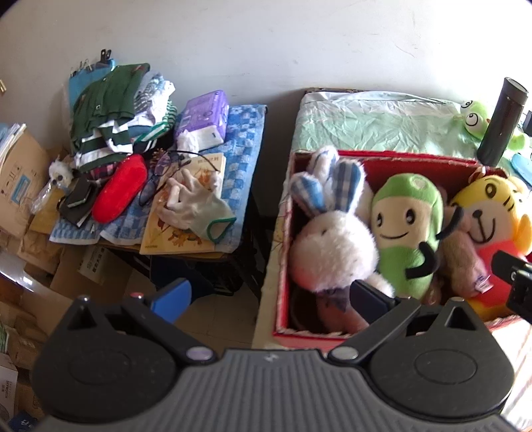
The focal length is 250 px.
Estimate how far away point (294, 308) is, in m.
0.246
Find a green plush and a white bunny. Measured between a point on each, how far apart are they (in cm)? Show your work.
Green plush: at (477, 123), depth ≈ 38.5 cm
White bunny: at (333, 252), depth ≈ 18.8 cm
Gap in the image plane ≈ 48.1 cm
Depth gap = 38.5 − 18.8 = 19.7 cm
Straight-line distance = √(gap in the image plane² + depth gap²) = √(48.1² + 19.7²) = 52.0 cm
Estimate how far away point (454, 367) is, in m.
0.044
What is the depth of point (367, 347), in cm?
6.2
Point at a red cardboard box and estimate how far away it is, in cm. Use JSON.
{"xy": [451, 173], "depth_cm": 25.0}
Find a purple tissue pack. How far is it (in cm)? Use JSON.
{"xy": [205, 113], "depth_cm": 49.5}
